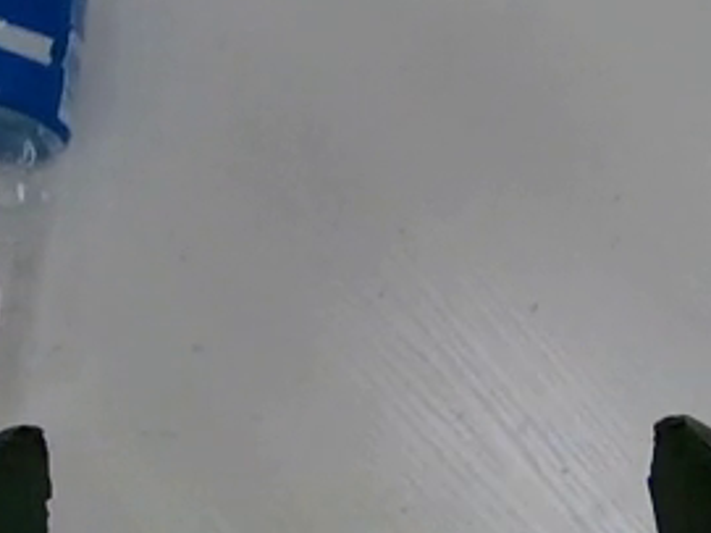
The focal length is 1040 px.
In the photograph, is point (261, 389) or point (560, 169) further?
point (560, 169)

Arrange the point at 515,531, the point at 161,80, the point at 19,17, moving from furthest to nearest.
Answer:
the point at 161,80 > the point at 515,531 > the point at 19,17

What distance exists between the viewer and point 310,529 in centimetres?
37.1

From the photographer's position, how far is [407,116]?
416 millimetres

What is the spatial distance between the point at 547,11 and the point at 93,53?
185 millimetres

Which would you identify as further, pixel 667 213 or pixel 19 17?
pixel 667 213

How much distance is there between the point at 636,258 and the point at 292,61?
0.517 feet

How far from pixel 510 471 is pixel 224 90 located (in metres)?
0.183

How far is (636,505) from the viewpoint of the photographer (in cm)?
38.8

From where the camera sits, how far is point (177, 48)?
411 mm

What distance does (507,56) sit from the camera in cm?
42.8

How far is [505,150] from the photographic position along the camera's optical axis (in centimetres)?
41.7

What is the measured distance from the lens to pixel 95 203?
1.284 feet

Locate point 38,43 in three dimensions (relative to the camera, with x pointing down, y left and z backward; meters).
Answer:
(-0.073, 0.104, -0.347)

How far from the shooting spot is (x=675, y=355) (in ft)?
1.328

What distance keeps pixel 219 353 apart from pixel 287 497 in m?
0.058

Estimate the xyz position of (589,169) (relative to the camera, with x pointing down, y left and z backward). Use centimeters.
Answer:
(-3.9, -9.5, -42.0)

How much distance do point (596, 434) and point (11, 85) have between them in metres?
0.243

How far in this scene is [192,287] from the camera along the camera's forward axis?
388 mm

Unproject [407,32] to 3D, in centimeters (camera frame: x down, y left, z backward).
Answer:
(-9.4, -2.1, -42.5)

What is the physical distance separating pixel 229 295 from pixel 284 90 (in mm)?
85

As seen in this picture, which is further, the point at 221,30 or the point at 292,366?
the point at 221,30

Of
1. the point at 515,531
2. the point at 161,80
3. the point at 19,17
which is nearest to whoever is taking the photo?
the point at 19,17
